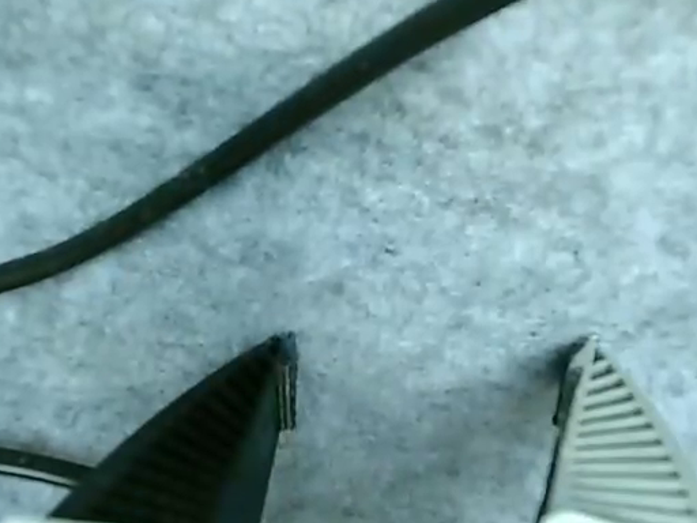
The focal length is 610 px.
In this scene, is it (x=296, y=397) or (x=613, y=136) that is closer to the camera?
(x=613, y=136)

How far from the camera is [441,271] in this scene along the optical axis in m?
0.107

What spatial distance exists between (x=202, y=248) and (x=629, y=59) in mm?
72

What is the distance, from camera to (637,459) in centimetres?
9.1

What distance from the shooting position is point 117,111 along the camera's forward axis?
0.305ft

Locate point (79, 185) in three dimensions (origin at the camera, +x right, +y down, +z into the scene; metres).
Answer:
(-0.044, -0.012, 0.099)

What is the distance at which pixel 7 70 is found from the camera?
0.090 metres

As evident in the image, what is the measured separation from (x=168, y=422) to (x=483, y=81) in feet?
0.235

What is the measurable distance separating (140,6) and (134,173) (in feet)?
0.083

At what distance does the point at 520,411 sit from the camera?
4.83 inches

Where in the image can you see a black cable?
(234, 157)

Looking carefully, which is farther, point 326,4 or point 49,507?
point 49,507

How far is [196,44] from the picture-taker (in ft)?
0.290

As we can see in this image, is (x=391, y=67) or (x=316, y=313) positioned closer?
(x=391, y=67)

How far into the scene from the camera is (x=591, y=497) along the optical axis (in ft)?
0.278

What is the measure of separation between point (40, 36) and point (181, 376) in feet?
0.210

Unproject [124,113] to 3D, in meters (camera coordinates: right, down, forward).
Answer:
(-0.034, -0.023, 0.093)

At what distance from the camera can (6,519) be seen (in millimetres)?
138
